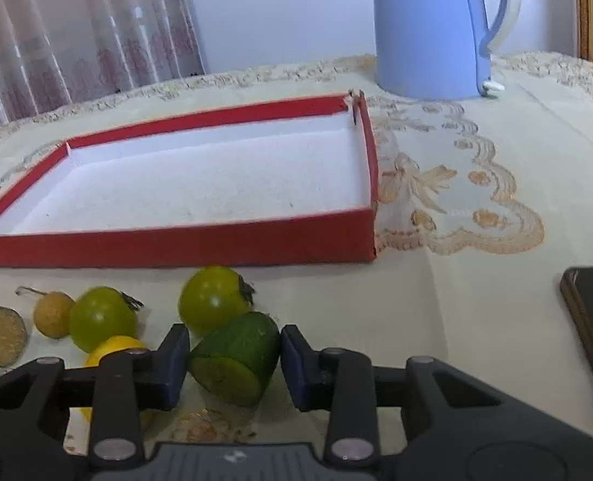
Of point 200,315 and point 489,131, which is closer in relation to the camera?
point 200,315

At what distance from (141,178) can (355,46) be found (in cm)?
100.7

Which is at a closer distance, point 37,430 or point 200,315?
point 37,430

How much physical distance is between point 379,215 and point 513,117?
0.237 metres

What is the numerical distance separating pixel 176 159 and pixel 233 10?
3.565 feet

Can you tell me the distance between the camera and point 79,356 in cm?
18.5

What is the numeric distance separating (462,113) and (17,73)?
1.133 m

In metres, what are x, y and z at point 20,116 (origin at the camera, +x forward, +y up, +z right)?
(0.909, 0.358, -0.765)

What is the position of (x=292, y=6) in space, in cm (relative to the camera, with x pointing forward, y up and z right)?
(111.8, 72.9, 1.2)

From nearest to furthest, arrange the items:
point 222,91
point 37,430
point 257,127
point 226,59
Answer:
point 37,430 → point 257,127 → point 222,91 → point 226,59

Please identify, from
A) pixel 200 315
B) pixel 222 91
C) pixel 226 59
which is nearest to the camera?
pixel 200 315

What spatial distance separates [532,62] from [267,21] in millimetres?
893

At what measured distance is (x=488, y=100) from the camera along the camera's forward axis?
1.358 ft

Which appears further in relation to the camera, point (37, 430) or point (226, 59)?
point (226, 59)

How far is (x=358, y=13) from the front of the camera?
41.73 inches

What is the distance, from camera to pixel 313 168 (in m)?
0.315

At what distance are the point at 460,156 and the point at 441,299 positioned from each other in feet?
0.533

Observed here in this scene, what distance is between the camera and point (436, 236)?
234 mm

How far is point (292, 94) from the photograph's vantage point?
497mm

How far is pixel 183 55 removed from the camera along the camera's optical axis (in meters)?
1.338

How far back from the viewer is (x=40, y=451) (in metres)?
0.047

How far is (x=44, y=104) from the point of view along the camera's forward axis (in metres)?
0.988

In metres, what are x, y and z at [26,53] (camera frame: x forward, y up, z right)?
(0.881, 0.550, -0.757)
